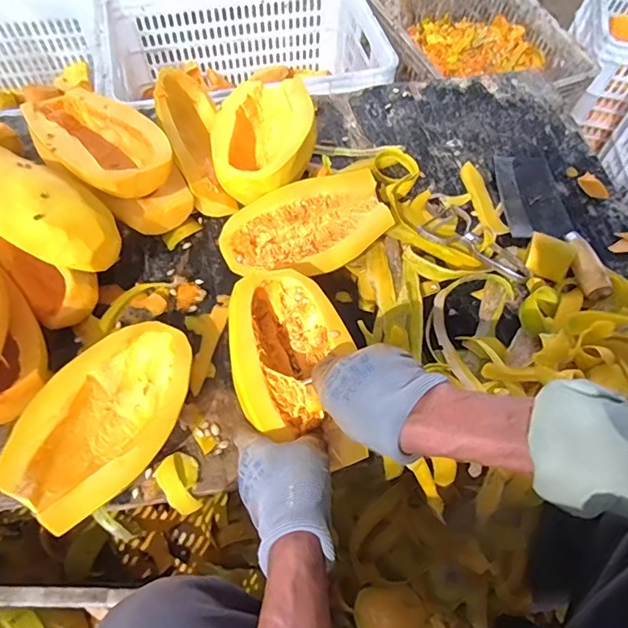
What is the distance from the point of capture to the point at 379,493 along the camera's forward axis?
24.80 inches

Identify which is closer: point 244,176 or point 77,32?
point 244,176

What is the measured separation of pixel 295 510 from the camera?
14.06 inches

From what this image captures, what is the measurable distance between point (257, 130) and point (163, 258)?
0.236 metres

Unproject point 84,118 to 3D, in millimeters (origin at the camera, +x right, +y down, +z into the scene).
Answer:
(-304, -258, 625)

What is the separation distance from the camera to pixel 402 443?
1.219 feet

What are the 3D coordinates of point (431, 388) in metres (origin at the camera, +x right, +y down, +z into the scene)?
(0.093, 0.059, 0.377)

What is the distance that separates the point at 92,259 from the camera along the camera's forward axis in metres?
0.515

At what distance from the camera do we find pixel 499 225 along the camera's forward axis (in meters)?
0.639

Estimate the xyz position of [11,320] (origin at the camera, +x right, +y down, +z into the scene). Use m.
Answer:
(-0.316, 0.007, 0.494)

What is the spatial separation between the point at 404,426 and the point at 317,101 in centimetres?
59.3

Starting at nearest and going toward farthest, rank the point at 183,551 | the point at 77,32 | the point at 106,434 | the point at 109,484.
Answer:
the point at 109,484 < the point at 106,434 < the point at 183,551 < the point at 77,32

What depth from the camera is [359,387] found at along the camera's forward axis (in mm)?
387

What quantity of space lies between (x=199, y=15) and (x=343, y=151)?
557 mm

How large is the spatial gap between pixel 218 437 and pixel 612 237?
578mm

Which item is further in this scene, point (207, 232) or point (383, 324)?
point (207, 232)

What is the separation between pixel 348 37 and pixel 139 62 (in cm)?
45.4

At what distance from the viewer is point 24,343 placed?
0.497 metres

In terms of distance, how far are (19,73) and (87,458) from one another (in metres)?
0.940

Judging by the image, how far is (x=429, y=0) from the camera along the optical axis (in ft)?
3.847

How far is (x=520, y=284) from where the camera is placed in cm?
58.5

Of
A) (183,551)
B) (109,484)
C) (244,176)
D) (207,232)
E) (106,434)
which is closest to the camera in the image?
(109,484)

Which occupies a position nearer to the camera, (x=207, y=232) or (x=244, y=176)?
(x=244, y=176)
